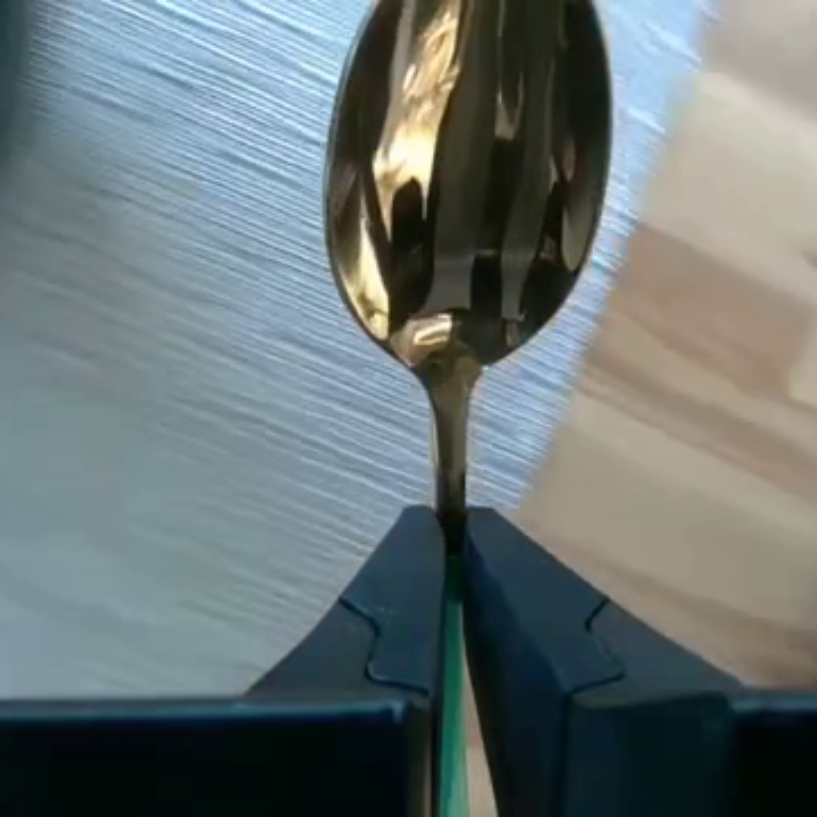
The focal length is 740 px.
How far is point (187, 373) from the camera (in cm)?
25.0
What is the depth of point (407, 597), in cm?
7.5
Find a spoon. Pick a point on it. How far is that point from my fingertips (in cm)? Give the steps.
Where the fingertips would meet: at (456, 537), depth ≈ 10.9 cm
Spoon: at (473, 110), depth ≈ 8.5 cm
Forward = object depth - fingertip depth = 8.5 - 10.9 = -2.4 cm
Right of the fingertips ≈ 0.0 cm
Down from the fingertips ≈ -5.3 cm
Distance = sqrt(forward^2 + right^2 + down^2) = sqrt((-2.4)^2 + 0.0^2 + (-5.3)^2) = 5.8 cm
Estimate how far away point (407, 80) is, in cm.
8.5
